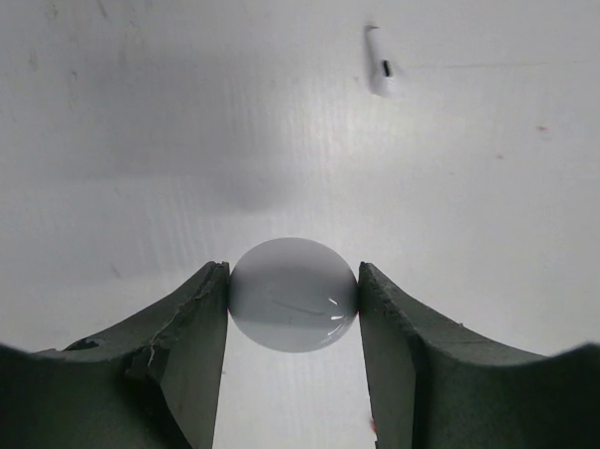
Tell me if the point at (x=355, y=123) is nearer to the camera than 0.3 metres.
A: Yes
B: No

A

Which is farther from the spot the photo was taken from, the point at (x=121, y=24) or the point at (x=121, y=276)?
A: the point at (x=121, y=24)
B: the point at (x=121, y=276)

B

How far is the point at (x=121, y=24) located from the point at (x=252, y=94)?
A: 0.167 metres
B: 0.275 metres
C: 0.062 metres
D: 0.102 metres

C

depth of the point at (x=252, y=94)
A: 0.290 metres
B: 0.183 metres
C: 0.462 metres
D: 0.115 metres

B

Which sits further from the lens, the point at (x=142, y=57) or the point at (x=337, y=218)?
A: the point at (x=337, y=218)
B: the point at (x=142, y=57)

A

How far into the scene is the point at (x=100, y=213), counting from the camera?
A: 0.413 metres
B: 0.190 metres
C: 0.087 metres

B

